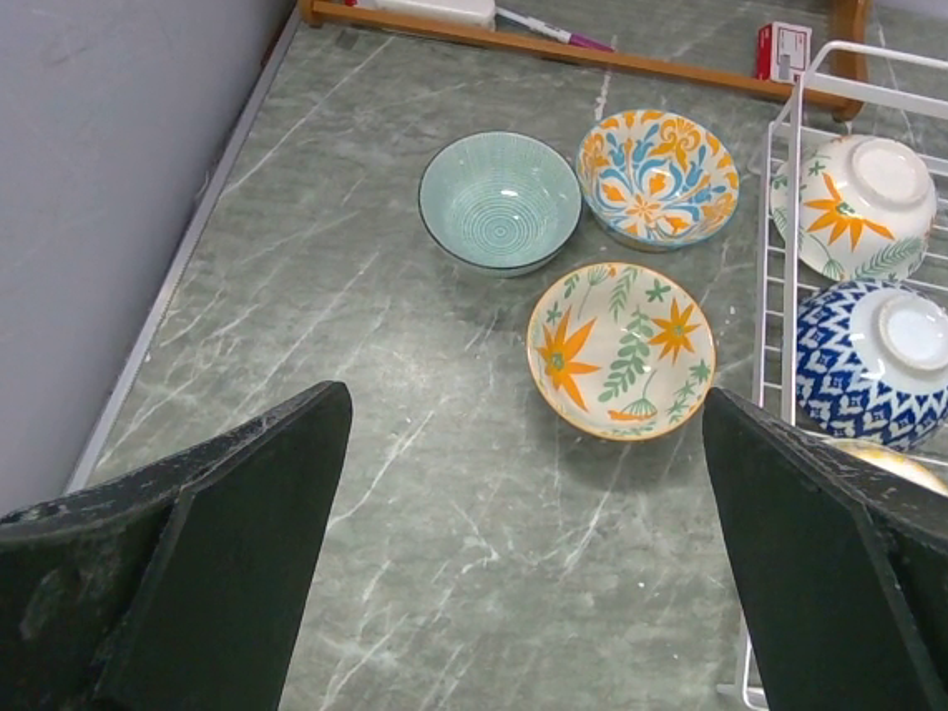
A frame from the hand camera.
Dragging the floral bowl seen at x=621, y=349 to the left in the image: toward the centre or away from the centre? toward the centre
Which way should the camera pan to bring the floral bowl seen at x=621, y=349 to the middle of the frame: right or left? right
